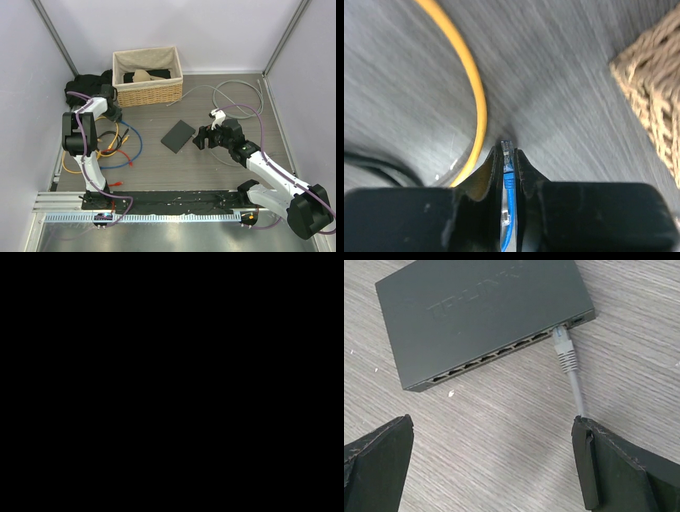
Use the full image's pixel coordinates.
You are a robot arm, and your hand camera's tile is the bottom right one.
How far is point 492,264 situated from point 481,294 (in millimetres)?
24

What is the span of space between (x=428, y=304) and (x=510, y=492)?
0.162 metres

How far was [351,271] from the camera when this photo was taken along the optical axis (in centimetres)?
32.0

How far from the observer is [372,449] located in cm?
10.2

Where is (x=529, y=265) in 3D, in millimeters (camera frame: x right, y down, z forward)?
(12, -88, 241)

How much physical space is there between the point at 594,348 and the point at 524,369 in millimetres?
55

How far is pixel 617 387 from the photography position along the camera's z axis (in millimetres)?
241

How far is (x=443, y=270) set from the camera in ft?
0.855

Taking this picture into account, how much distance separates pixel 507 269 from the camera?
0.807ft

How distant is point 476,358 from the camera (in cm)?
24.7

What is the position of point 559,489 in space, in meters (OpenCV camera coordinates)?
(0.035, 0.076, 0.244)

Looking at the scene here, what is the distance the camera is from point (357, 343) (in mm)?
308

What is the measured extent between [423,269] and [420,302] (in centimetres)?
2.8

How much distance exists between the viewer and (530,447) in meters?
0.253

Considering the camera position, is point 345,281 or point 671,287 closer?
point 671,287

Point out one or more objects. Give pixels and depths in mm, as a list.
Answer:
- flat dark-grey rectangular switch (481, 293): 250 mm

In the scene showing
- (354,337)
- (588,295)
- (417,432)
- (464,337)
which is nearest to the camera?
(588,295)

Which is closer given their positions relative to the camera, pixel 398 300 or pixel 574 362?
pixel 574 362
